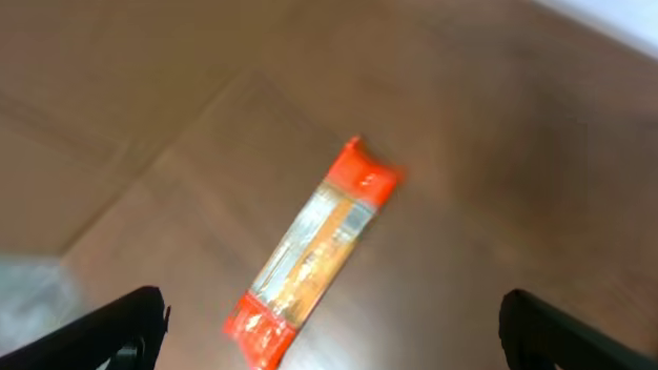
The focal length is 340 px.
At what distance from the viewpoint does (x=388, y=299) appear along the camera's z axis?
17.22 inches

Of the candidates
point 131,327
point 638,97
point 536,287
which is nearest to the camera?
point 131,327

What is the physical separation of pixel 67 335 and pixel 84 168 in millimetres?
538

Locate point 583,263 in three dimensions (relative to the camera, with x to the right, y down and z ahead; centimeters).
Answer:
(30.9, 9.5, 40.6)

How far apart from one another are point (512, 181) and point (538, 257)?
10.1cm

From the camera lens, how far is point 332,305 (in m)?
0.448

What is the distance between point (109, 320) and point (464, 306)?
1.386ft

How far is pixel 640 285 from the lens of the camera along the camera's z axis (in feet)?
1.276

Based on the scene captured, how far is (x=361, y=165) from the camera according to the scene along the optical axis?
469mm

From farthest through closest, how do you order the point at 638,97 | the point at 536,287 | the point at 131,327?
the point at 638,97
the point at 536,287
the point at 131,327

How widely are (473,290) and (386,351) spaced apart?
0.434 feet

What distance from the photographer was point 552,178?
440mm

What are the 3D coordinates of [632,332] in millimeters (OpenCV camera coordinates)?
(342, 167, 378)

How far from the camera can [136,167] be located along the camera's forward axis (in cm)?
55.8

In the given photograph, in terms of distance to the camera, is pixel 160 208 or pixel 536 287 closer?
pixel 536 287

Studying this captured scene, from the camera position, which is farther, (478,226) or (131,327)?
(478,226)

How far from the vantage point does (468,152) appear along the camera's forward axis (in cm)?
47.1

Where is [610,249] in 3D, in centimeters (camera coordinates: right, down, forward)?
(34.0, 7.8, 40.5)

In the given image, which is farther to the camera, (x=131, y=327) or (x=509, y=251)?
(x=509, y=251)

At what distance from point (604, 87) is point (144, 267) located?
707 millimetres

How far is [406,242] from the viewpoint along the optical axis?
453 millimetres

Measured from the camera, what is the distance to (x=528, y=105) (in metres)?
0.472

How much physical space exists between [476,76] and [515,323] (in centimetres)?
48.9
